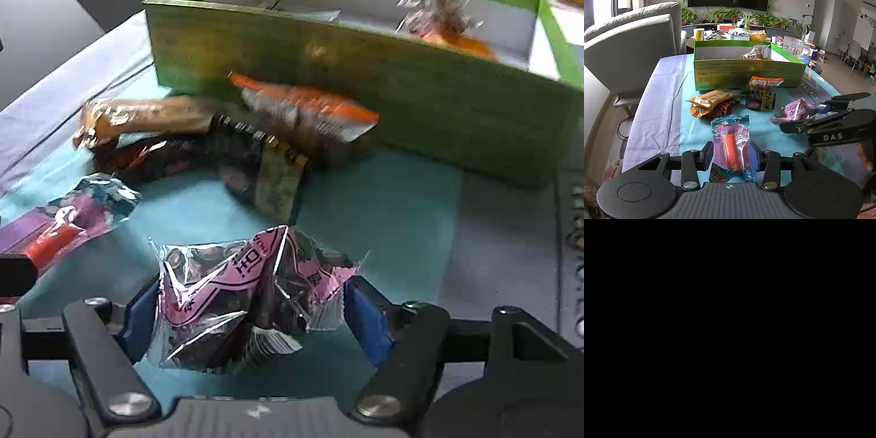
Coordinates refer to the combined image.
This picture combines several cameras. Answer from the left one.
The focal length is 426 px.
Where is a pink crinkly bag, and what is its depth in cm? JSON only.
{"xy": [251, 298], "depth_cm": 12.1}
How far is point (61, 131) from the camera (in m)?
0.28
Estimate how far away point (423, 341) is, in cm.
7.5
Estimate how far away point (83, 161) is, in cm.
25.7
